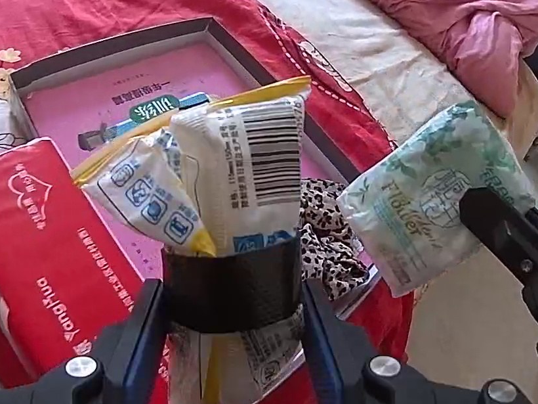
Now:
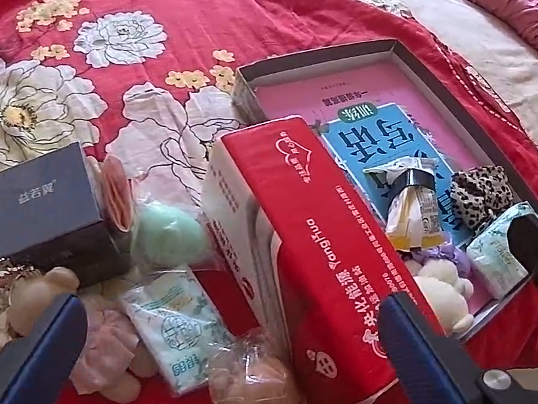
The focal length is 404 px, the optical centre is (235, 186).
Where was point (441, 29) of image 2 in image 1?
[278, 1]
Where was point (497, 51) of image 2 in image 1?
[345, 22]
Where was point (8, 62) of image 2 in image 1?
out of view
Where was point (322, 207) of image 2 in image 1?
[58, 259]
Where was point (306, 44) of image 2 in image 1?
[105, 32]
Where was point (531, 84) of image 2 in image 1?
[382, 56]
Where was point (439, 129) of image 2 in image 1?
hidden
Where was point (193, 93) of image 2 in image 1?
out of view
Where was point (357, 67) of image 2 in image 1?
[162, 54]
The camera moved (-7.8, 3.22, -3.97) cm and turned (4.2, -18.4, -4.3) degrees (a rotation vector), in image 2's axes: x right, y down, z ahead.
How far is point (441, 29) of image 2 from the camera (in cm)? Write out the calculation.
In image 1: (278, 1)
Lens distortion: too large to triangulate
Depth by eye: about 54.9 cm
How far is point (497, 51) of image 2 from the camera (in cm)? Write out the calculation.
In image 1: (345, 22)
Lens distortion: too large to triangulate
Depth by eye: about 54.3 cm
